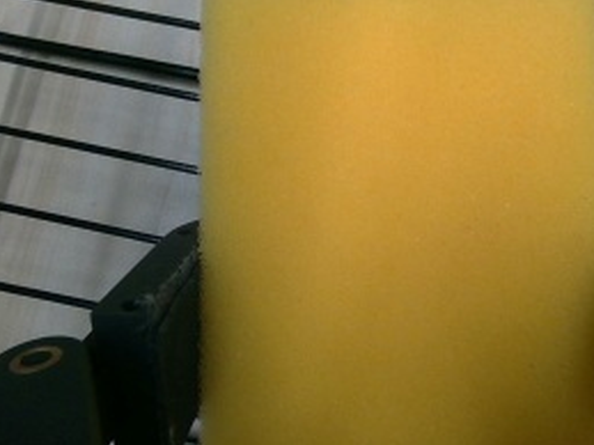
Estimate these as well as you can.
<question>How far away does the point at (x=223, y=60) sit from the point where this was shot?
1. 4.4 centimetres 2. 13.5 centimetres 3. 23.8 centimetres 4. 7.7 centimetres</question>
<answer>4</answer>
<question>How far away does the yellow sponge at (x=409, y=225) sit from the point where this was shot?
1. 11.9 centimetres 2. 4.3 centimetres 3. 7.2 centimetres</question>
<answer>3</answer>
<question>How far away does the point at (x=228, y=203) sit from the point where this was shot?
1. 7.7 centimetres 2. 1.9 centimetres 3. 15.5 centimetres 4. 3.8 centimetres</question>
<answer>1</answer>
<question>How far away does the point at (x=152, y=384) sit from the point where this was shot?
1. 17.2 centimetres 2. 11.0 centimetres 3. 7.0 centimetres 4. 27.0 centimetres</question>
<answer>3</answer>
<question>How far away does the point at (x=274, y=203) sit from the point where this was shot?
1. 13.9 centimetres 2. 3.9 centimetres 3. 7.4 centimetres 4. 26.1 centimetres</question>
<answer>3</answer>
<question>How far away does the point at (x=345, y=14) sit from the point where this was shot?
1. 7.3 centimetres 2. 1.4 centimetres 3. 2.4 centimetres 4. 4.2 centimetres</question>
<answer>1</answer>
